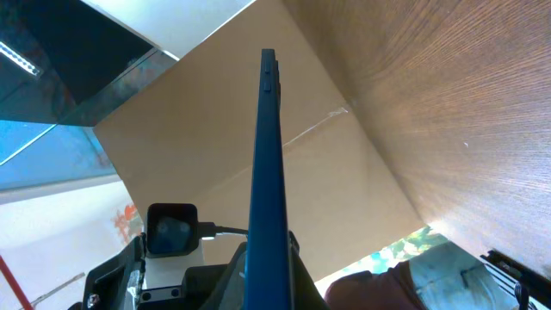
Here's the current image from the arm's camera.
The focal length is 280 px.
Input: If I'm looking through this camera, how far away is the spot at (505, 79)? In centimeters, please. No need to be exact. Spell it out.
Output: Twenty-one centimetres.
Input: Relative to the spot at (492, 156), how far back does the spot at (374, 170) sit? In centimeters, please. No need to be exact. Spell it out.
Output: Fifty centimetres.
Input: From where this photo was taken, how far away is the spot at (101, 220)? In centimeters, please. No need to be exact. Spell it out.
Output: Two hundred thirty-three centimetres.
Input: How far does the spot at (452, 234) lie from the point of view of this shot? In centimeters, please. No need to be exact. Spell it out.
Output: Fifty-eight centimetres.
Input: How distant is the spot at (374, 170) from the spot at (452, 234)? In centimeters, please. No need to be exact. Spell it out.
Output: Twenty-five centimetres.
